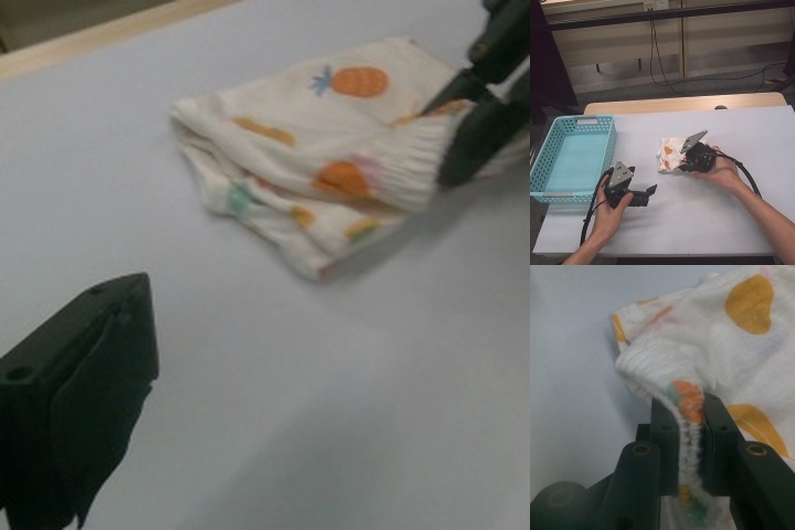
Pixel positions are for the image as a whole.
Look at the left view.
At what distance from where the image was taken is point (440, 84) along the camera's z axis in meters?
0.251

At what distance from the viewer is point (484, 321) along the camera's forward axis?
0.162m

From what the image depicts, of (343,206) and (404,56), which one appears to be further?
(404,56)

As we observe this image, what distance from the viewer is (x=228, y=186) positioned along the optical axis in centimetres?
21.3

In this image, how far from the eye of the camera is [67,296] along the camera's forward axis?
194 mm

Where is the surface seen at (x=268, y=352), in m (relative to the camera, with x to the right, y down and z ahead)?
(0.002, 0.030, 0.165)

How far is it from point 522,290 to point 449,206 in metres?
0.051

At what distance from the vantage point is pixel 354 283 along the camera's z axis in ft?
0.592

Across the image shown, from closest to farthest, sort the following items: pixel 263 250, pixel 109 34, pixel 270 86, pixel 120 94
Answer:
pixel 263 250, pixel 270 86, pixel 120 94, pixel 109 34

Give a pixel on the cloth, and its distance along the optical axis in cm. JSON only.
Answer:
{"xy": [327, 166], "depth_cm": 18.6}

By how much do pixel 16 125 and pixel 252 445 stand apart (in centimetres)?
24.0

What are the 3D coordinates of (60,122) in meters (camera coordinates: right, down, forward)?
(-0.116, -0.081, 0.284)

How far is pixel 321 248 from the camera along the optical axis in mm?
179

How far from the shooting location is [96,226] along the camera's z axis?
8.67 inches

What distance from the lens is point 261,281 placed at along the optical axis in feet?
0.613

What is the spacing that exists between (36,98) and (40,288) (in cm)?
16.4

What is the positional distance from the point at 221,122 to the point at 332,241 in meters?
0.086

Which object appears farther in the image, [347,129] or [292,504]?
[347,129]
